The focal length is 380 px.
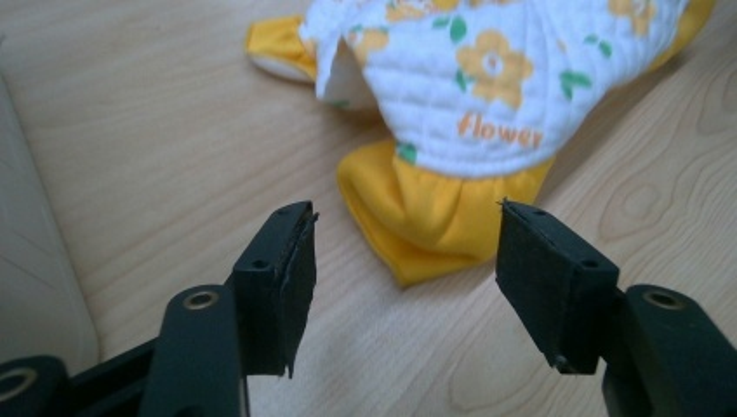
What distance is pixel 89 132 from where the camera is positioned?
0.20 metres

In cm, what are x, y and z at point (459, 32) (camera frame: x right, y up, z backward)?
(3.4, 6.6, -14.0)

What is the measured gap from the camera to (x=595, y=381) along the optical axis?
13.5cm

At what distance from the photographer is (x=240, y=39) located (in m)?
0.24

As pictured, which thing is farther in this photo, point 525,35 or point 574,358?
point 525,35

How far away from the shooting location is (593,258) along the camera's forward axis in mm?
72

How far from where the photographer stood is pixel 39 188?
17.3cm

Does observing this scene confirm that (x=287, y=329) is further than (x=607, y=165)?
No

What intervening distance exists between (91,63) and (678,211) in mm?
335

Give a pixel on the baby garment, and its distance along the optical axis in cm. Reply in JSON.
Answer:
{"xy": [485, 96], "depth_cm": 13.5}

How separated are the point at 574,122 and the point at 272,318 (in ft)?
0.44

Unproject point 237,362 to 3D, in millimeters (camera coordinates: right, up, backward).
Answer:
(-19, -22, -53)

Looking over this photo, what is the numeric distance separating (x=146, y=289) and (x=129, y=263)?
1.6cm

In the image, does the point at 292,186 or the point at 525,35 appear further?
the point at 292,186

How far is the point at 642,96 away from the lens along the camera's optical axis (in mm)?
215

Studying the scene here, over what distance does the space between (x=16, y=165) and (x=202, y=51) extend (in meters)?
0.12

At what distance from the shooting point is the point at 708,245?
0.16m

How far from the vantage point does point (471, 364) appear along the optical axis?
0.14 meters
